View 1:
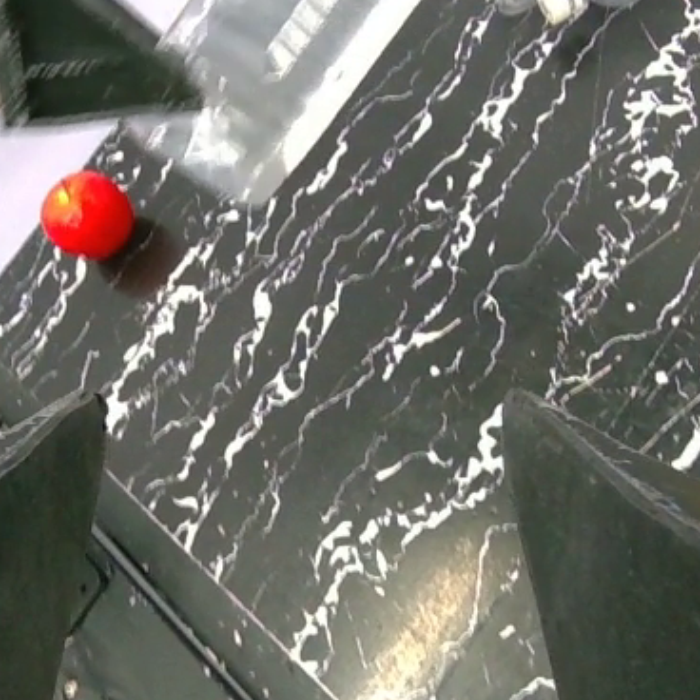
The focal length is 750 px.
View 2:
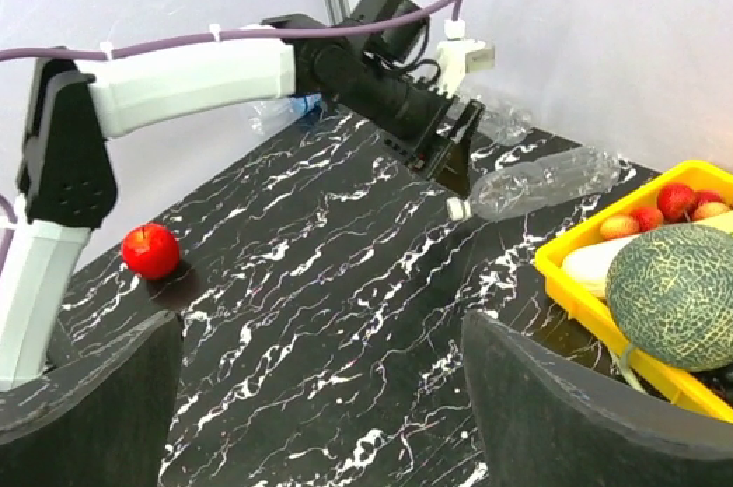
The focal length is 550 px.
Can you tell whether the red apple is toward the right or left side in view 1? left
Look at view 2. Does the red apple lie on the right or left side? right
